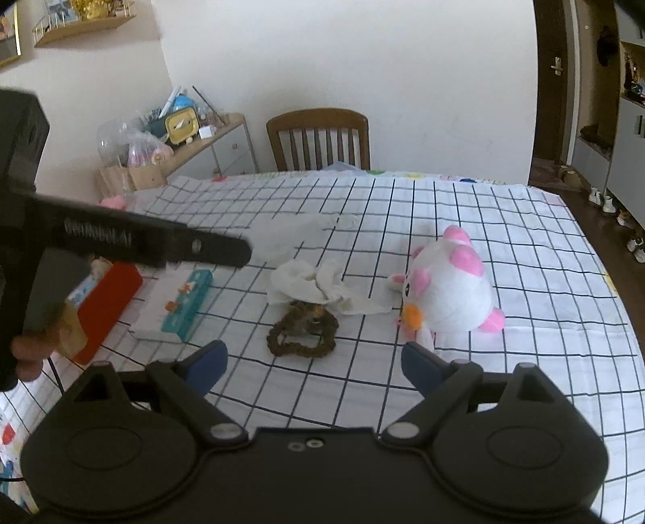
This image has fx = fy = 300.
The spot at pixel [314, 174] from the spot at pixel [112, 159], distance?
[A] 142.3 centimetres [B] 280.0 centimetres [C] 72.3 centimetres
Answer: C
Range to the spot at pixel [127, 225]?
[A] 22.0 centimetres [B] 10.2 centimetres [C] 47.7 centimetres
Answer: B
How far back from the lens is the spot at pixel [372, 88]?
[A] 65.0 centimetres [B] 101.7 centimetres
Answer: B
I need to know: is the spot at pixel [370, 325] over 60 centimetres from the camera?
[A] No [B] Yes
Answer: A
